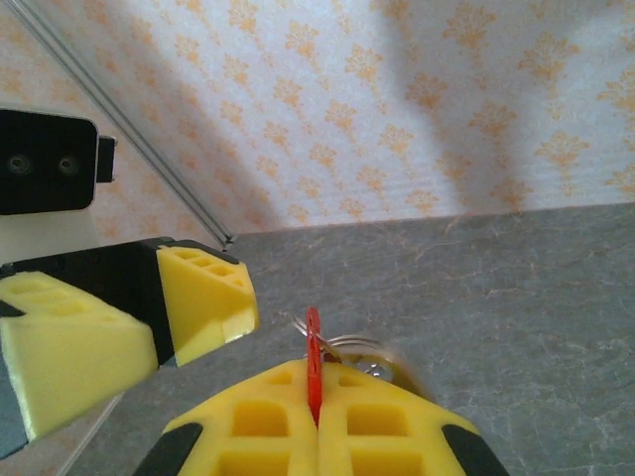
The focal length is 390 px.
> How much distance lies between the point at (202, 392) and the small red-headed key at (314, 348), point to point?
Looks like 64.0 centimetres.
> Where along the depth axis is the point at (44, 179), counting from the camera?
Its depth is about 16.3 centimetres.
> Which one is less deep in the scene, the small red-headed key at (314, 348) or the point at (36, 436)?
The small red-headed key at (314, 348).
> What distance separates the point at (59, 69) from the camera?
75.8 centimetres.
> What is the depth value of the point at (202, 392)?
The camera is 63.7 centimetres from the point at (202, 392).
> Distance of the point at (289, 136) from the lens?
That's 69.0 centimetres.
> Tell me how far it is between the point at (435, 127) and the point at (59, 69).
They're about 73.1 centimetres apart.
